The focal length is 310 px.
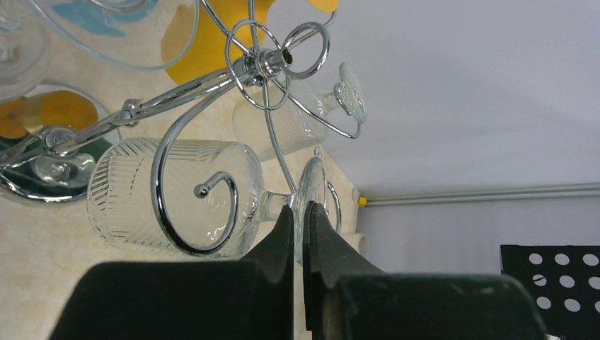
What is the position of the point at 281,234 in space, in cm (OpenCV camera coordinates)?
(-0.8, 2.2, 10.2)

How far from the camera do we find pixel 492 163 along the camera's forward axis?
87.5 centimetres

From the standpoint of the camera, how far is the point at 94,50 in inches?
16.18

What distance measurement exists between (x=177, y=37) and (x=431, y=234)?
98.3 cm

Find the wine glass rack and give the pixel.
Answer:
[205,85]

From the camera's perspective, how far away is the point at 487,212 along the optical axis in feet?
3.199

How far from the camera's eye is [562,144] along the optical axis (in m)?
0.757

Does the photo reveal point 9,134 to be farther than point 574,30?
No

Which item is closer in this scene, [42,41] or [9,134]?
[9,134]

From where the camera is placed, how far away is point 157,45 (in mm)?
494

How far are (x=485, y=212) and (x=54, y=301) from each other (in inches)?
42.35

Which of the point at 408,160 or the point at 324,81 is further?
the point at 408,160

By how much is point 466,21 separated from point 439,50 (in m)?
0.071

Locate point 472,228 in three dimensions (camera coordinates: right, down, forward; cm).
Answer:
(53.8, 18.8, 97.7)

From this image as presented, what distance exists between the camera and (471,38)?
566 millimetres

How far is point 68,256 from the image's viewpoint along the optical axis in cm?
36.2

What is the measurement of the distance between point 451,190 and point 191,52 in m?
0.984

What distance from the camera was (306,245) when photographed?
95 millimetres
